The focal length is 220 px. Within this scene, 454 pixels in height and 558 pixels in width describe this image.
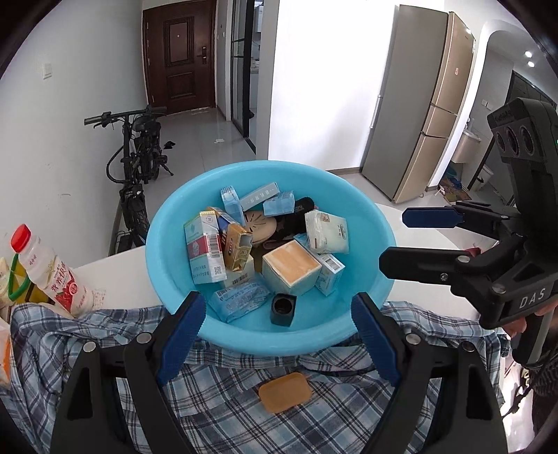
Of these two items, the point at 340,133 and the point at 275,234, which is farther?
the point at 340,133

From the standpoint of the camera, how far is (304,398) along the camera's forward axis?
202mm

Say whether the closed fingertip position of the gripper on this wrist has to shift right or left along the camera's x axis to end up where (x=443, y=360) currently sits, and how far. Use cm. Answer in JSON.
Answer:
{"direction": "right", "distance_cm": 6.6}

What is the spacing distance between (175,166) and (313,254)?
6.754 ft

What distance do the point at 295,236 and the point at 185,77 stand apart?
3.890m

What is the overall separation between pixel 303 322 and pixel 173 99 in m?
4.040

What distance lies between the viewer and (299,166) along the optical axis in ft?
1.154

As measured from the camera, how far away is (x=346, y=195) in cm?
32.0

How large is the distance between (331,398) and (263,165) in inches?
14.59

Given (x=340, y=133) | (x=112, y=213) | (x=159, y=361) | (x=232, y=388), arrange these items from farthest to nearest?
(x=340, y=133), (x=112, y=213), (x=232, y=388), (x=159, y=361)

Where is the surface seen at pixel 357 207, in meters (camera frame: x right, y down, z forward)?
(0.118, -0.043, 0.306)

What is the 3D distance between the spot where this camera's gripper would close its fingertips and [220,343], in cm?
6.9

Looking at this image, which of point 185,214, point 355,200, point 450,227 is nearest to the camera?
point 450,227

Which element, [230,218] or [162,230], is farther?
[230,218]

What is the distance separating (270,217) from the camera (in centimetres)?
32.0

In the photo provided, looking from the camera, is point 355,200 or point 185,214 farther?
point 355,200

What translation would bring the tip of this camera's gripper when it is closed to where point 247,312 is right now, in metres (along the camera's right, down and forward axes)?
(-0.043, 0.070, 0.150)

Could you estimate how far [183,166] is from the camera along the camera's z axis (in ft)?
6.168

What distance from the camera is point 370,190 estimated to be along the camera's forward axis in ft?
5.876

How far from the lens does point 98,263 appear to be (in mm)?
314

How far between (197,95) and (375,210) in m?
3.963

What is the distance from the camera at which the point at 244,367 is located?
0.230 m

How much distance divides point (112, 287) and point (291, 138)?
1487 mm

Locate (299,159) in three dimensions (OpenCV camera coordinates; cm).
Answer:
(16.3, -61.4, 164.6)

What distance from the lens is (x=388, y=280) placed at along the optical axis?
0.195 meters

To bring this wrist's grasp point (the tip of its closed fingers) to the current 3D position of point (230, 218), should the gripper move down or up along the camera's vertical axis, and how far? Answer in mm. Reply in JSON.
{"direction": "up", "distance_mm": 58}

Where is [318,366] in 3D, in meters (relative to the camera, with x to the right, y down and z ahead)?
(0.051, 0.164, 0.231)
